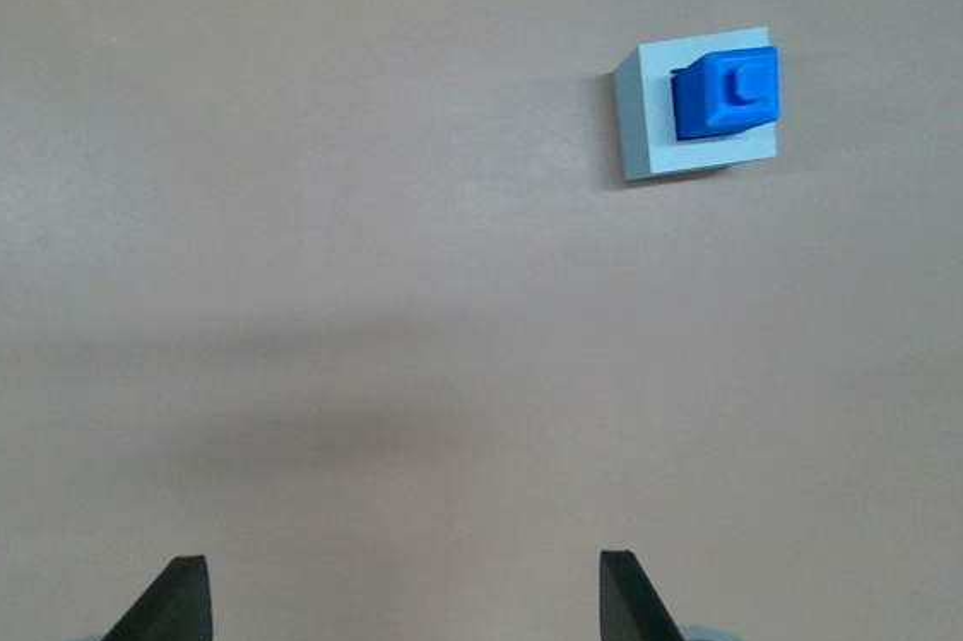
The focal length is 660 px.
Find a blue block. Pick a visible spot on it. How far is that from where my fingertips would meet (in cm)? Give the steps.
Where the fingertips would meet: pixel (411, 548), depth ≈ 15.5 cm
Blue block: pixel (727, 91), depth ≈ 41.4 cm
Ahead = object depth − fingertip depth = 41.4 − 15.5 = 25.9 cm
Right of the fingertips ≈ 18.4 cm
Down from the fingertips ≈ -20.0 cm
Distance = √(ahead² + right² + down²) = √(25.9² + 18.4² + (-20.0)²) = 37.5 cm
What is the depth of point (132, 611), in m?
0.118
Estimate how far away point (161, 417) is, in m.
0.580
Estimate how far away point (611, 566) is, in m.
0.132
